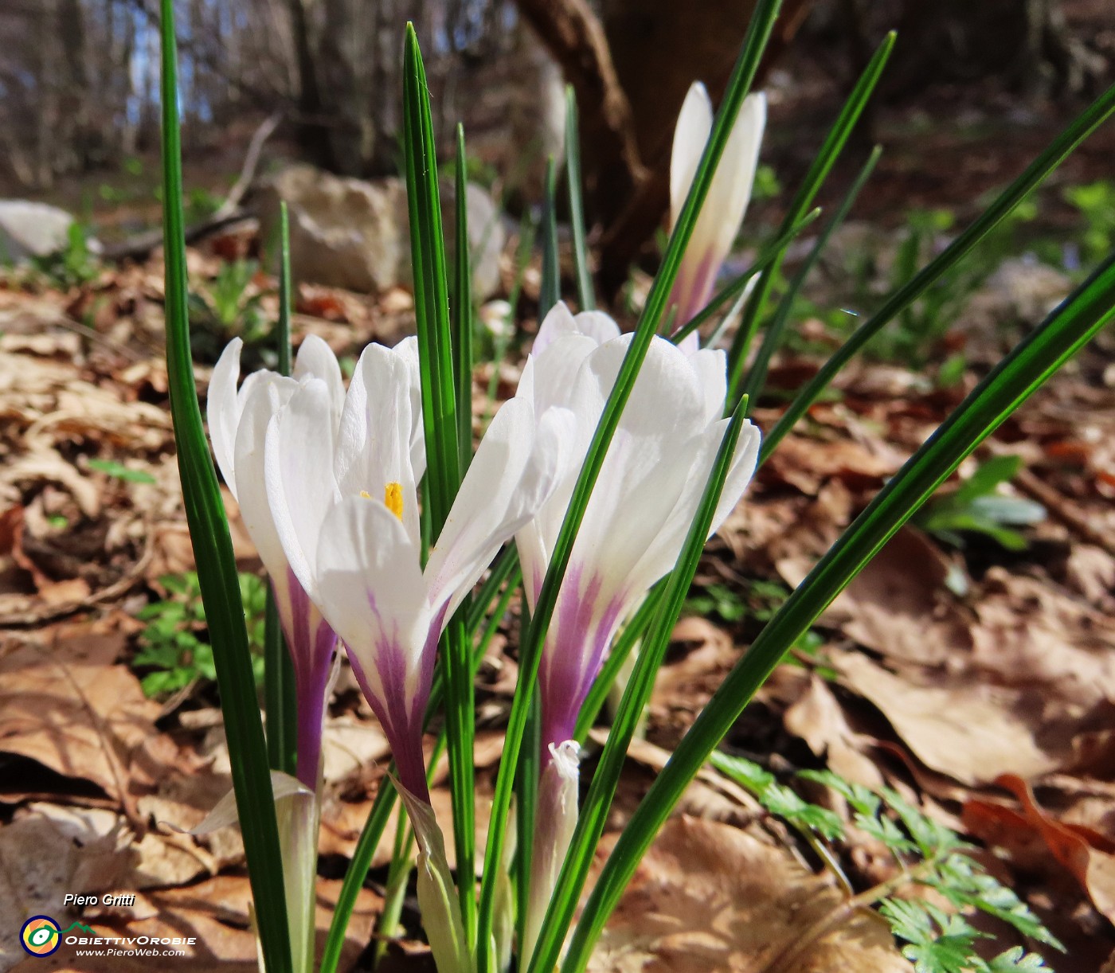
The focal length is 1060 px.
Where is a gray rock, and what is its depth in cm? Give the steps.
Position in the image: (367, 230)
Endpoints: (256, 212), (501, 250)
Apparent size = sqrt((501 - 256)^2 + (250 - 212)^2) = 248 px
Real size: about 19.8 cm
Depth = focal length * real size / apparent size = 1060 * 19.8 / 248 = 84.6 cm
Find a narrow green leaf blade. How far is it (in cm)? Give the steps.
Position in the image: (436, 431)
Endpoints: (409, 24), (470, 939)
Apparent size = sqrt((470 - 409)^2 + (939 - 24)^2) = 917 px
Real size: about 11.9 cm
Depth = focal length * real size / apparent size = 1060 * 11.9 / 917 = 13.8 cm
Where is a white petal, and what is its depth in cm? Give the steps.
Position in the image: (637, 456)
Endpoints: (608, 596), (659, 338)
Apparent size = sqrt((659 - 608)^2 + (596 - 338)^2) = 263 px
Real size: about 3.4 cm
Depth = focal length * real size / apparent size = 1060 * 3.4 / 263 = 13.7 cm
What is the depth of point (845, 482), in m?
0.444
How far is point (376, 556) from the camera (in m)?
0.120
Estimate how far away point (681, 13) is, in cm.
77.9
